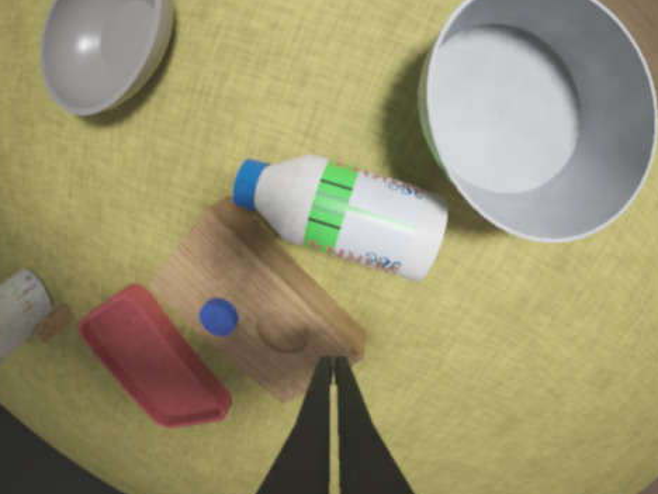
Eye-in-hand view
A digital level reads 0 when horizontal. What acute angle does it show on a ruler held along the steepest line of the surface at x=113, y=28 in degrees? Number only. 0
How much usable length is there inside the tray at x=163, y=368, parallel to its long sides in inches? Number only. 6
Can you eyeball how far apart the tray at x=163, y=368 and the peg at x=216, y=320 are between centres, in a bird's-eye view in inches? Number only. 6
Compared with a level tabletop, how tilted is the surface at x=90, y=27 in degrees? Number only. 36
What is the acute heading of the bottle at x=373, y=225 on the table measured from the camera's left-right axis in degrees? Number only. 15
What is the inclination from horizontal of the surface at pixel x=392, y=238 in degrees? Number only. 5
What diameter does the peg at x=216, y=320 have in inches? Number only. 1
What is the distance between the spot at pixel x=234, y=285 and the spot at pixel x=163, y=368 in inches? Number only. 7
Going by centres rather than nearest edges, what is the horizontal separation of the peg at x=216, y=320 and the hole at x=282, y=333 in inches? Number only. 2
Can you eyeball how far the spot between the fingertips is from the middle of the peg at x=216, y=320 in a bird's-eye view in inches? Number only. 4
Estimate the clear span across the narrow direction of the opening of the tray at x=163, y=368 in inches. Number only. 4
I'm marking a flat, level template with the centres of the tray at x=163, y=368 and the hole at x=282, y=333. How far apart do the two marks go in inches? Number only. 7
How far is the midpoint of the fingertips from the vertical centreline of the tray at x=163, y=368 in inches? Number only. 10
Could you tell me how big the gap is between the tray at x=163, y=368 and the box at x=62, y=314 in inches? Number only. 1
